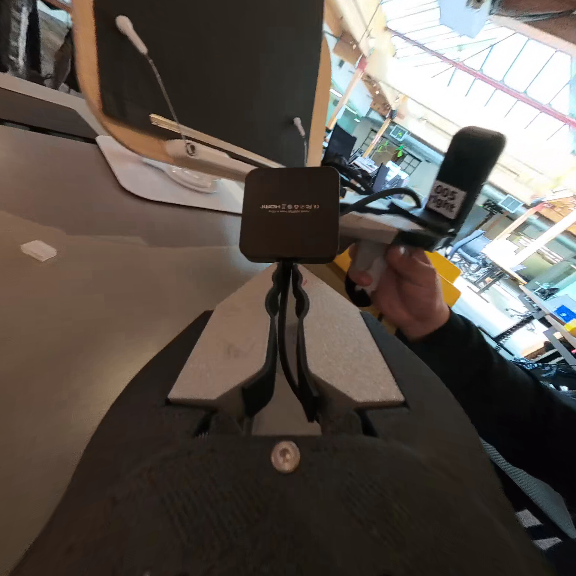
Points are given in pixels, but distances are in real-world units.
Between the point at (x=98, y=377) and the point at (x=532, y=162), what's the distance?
757.0 cm
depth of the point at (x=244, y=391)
6.7 cm
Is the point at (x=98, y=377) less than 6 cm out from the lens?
no
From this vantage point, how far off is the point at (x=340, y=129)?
211.6 cm
